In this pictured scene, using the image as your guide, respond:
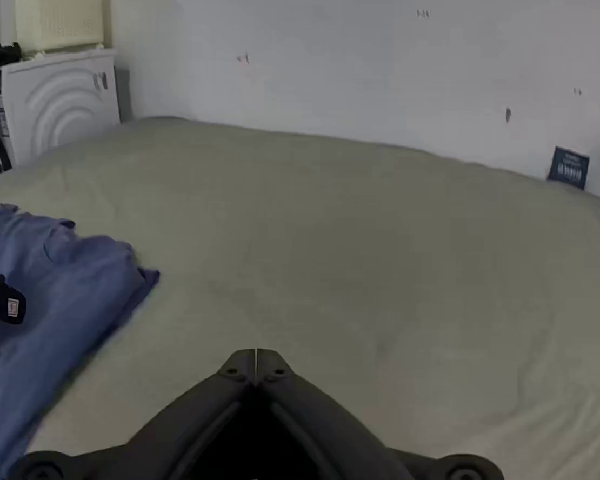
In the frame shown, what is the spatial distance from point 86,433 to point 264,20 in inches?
47.36

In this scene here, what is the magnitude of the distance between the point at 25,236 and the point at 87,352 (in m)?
0.298

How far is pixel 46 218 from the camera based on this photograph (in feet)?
1.358

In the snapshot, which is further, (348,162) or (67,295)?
(348,162)

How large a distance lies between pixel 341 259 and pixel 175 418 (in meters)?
0.348

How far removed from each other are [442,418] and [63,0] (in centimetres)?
165.7

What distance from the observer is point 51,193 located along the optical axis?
50.6cm

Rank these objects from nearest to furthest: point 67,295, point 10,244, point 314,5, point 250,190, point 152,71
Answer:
point 67,295
point 10,244
point 250,190
point 314,5
point 152,71

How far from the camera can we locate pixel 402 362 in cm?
27.2

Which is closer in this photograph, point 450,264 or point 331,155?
point 450,264

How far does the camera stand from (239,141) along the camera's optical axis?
88.3 cm

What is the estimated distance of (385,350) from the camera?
286mm

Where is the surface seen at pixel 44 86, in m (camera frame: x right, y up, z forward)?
(-0.897, 0.541, 0.738)

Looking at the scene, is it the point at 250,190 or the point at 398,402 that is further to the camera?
the point at 250,190

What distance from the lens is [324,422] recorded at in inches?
2.70

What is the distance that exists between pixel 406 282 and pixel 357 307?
0.084 metres

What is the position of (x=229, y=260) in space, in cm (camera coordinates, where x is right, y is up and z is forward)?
(-8.9, -2.6, 38.1)

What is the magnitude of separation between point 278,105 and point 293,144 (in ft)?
0.931

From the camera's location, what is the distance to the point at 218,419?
0.069m

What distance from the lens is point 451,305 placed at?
340mm

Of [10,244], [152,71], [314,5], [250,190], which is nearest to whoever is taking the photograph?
[10,244]

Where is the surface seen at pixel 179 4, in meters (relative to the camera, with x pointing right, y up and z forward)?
(-0.466, 0.962, 0.938)

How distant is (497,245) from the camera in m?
0.462
